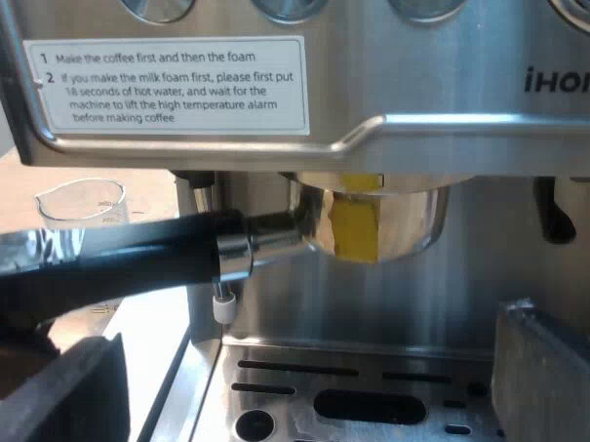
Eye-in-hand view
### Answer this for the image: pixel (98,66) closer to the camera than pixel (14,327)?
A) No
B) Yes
B

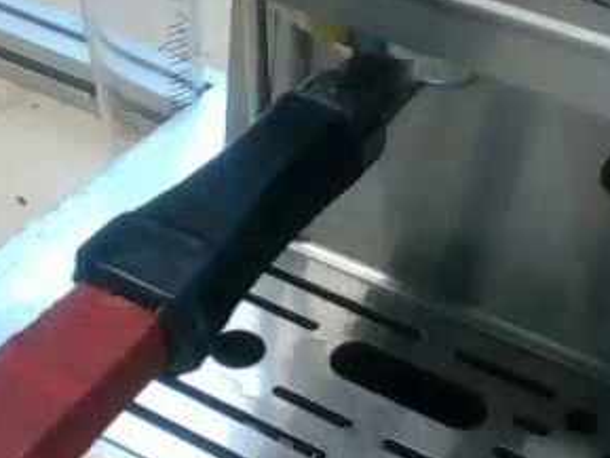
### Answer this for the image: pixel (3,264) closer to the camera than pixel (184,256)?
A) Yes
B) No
B

